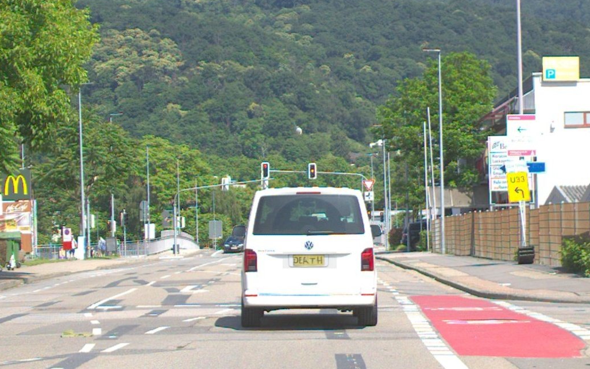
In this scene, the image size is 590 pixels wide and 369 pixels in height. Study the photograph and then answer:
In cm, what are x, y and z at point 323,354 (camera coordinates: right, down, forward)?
(33, 197, 2299)

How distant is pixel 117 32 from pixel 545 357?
41.9 m

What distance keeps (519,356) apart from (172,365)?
13.1 ft

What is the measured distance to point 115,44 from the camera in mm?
62766

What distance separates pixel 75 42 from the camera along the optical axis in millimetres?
56675

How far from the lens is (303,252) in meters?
26.2

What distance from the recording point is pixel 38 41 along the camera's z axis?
182 feet

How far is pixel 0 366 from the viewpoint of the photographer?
21.5 metres

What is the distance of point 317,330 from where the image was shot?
27.6 metres

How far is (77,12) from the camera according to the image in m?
62.1

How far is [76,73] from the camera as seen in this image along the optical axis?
5750cm

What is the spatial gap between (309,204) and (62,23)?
3310cm

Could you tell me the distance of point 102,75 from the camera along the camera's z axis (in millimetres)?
59916

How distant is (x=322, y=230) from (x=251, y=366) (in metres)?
5.47

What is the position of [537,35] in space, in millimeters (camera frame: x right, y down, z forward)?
(6932, -4240, 56306)

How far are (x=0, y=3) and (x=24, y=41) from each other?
49.5 inches

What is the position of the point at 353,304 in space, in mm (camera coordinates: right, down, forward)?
(780, 1584, 26134)
